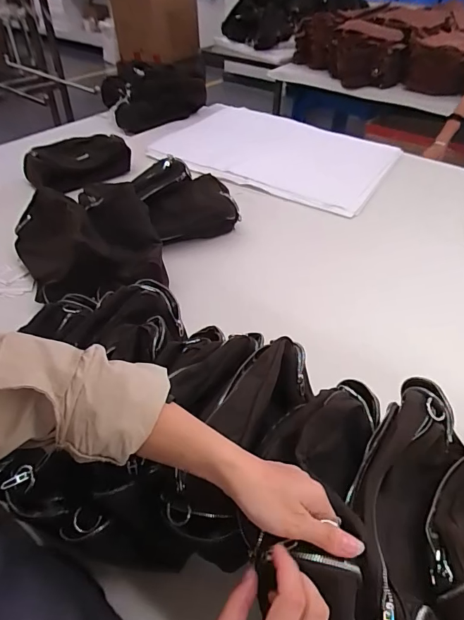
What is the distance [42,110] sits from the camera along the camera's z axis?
2412 mm

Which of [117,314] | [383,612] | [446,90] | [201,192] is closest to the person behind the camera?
[383,612]

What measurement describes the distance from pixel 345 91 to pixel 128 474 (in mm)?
2627

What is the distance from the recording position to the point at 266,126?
5.364ft

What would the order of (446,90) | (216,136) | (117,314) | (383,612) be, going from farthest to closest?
1. (446,90)
2. (216,136)
3. (117,314)
4. (383,612)

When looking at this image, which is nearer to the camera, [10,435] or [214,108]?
[10,435]

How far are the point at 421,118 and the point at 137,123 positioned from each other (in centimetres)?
176.0

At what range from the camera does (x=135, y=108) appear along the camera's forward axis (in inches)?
64.97

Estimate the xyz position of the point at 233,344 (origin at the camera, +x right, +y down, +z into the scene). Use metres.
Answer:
(0.001, 0.047, 0.542)

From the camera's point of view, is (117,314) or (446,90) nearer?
(117,314)

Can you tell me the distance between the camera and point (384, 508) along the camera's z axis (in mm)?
466

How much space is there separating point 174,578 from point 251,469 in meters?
0.25

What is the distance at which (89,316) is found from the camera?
0.60 meters

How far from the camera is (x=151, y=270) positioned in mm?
763

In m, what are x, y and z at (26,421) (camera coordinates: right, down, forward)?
(-0.160, 0.087, 0.314)

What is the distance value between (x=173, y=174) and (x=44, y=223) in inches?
12.94

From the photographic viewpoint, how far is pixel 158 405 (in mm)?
345

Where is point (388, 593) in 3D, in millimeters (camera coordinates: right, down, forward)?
(145, 262, 372)

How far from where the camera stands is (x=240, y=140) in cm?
162.9

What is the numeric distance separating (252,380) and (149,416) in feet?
0.55

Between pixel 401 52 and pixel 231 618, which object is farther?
pixel 401 52

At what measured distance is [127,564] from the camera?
17.80 inches

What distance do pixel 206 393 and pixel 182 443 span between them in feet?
0.53
